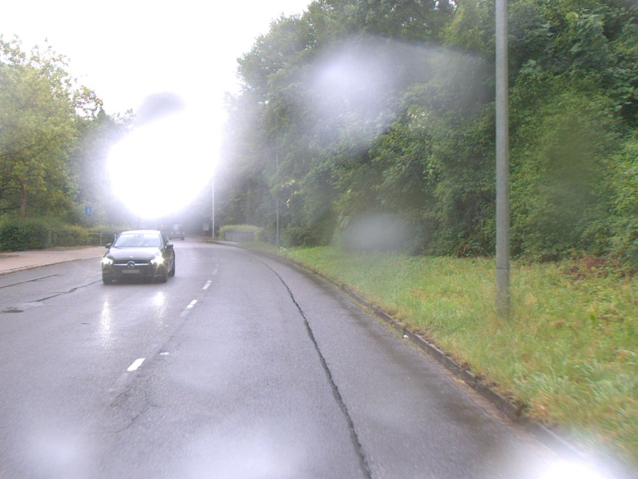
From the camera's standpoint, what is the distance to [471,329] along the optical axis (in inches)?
362

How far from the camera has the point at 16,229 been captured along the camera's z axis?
45.0 metres

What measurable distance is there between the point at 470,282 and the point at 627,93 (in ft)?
25.7

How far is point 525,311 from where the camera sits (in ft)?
30.5

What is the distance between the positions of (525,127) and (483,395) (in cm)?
1367

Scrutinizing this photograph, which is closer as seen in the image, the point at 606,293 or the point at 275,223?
the point at 606,293

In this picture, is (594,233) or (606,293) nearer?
(606,293)

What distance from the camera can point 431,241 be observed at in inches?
992

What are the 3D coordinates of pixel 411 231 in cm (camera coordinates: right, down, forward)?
(344, -29, 2842)

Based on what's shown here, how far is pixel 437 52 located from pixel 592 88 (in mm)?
5198

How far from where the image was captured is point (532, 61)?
19.4 metres

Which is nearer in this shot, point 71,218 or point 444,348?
point 444,348

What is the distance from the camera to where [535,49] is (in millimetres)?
20091

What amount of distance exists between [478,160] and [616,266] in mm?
7531

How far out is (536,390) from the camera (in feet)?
20.3

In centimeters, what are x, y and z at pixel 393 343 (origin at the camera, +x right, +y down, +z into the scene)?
(98, 132, 1003)

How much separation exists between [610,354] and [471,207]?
56.1 ft

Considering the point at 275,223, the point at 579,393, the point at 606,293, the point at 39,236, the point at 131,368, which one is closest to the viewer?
the point at 579,393

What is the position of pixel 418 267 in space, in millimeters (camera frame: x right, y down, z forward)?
(2455, 671, 18829)

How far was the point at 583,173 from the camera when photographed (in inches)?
710

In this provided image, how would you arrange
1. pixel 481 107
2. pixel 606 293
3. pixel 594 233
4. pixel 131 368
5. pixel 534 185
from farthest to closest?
1. pixel 481 107
2. pixel 534 185
3. pixel 594 233
4. pixel 606 293
5. pixel 131 368

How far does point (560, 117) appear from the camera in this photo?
18.9 metres

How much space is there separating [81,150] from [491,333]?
133 feet
